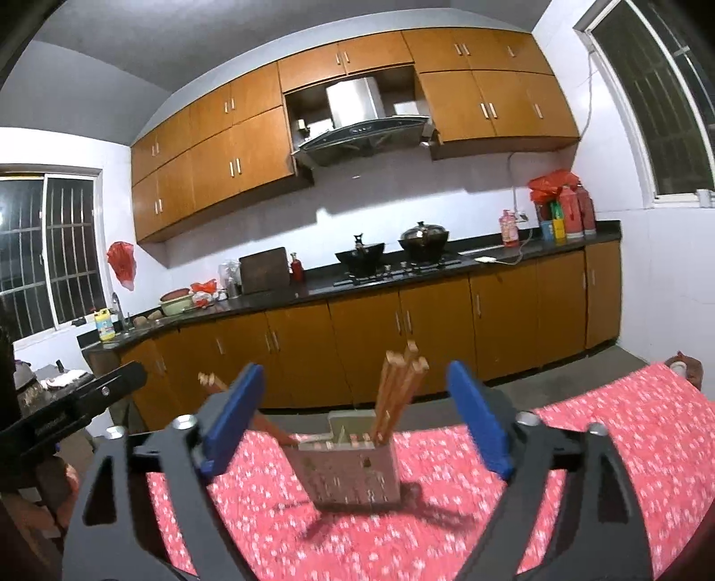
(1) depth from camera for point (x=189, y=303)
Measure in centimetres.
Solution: 201.1 centimetres
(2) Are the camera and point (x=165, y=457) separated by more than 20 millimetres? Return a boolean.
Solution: True
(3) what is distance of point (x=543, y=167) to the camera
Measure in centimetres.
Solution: 165.6 centimetres
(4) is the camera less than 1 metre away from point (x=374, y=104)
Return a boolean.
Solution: False
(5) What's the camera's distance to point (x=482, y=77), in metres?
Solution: 1.281 metres
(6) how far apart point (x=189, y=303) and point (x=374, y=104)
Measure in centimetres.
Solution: 207.0 centimetres
